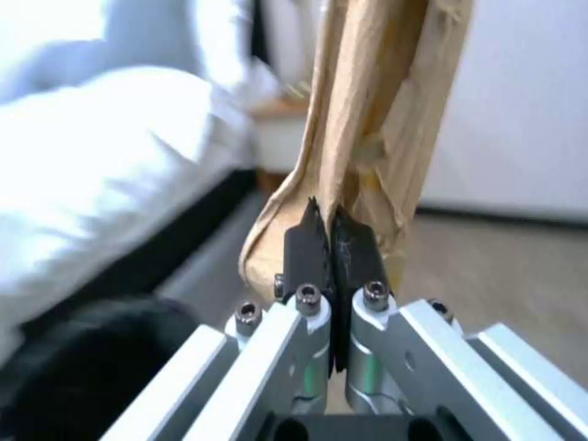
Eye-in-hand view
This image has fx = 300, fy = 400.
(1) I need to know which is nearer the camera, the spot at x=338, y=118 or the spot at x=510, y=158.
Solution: spot at x=338, y=118
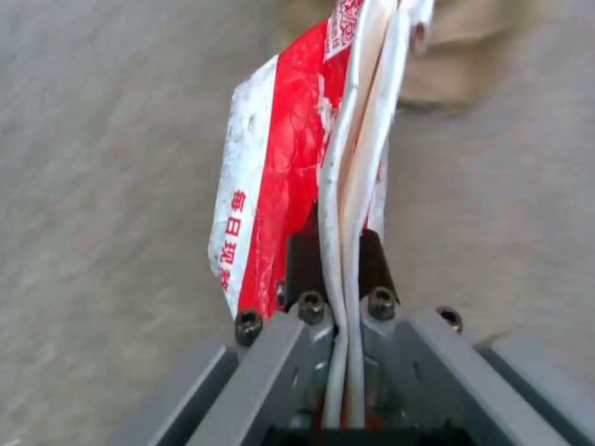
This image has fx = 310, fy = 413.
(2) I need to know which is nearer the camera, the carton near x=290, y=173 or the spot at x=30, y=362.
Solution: carton near x=290, y=173
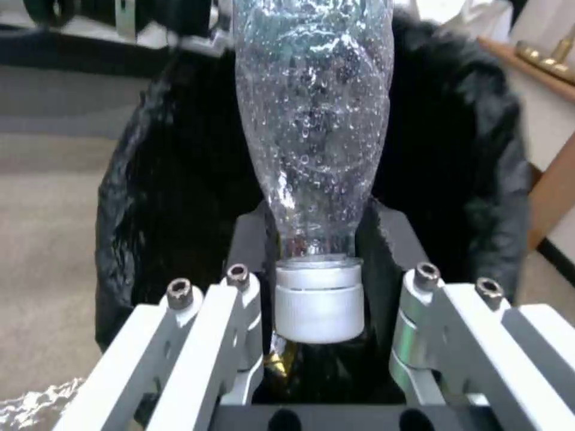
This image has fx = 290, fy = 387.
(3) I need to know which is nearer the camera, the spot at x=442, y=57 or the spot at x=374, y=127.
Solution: spot at x=374, y=127
